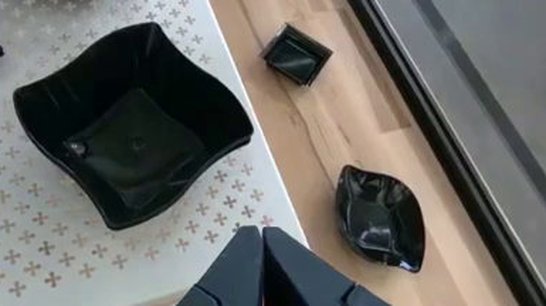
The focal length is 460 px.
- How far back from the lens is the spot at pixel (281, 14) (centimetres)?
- 54.7 centimetres
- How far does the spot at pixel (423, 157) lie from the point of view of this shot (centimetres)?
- 50.2 centimetres
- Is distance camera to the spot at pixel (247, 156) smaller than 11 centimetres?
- nope
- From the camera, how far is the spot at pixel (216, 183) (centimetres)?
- 25.4 centimetres
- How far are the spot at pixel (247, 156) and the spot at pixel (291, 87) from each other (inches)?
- 9.7 inches
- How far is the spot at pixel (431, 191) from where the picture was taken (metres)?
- 0.484 metres
